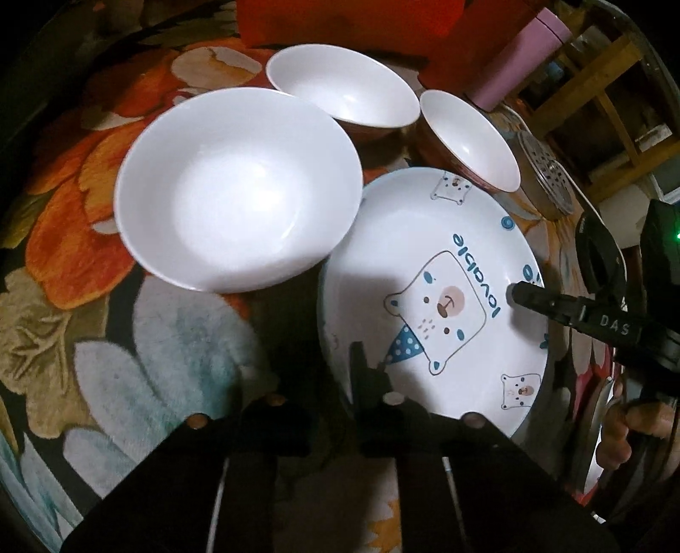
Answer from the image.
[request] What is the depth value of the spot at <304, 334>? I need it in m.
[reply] 0.140 m
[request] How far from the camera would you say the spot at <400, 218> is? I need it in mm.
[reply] 161 mm
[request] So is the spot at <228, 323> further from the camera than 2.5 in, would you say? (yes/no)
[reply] Yes
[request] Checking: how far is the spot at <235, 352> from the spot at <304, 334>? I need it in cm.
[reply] 3.9 cm
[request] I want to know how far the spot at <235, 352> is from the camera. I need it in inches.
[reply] 5.0 in
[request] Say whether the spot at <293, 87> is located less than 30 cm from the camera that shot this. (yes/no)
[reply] Yes
